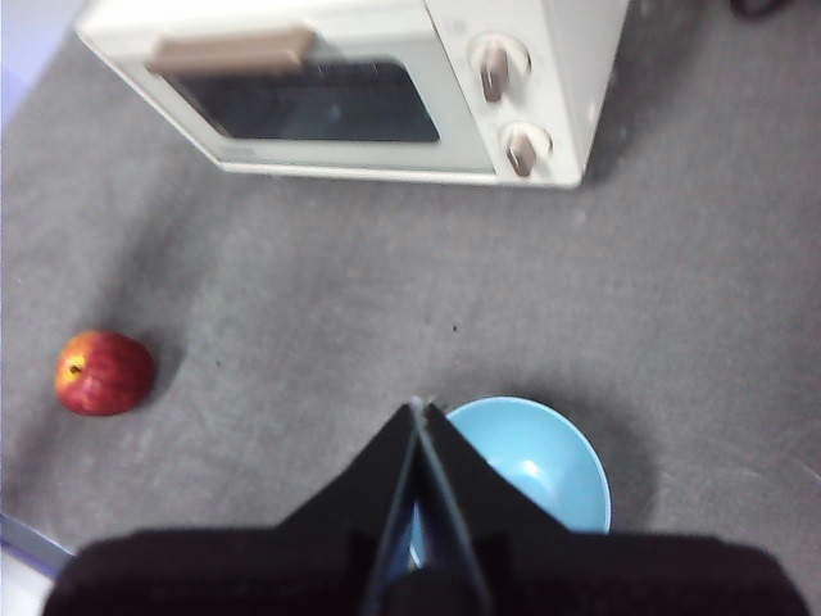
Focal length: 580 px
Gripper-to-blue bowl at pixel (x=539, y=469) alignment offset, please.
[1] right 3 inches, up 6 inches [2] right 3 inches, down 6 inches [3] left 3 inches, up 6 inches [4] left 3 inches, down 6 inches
2
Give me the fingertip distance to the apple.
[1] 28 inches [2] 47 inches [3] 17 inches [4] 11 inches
3
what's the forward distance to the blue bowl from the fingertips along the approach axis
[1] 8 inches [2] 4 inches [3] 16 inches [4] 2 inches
1
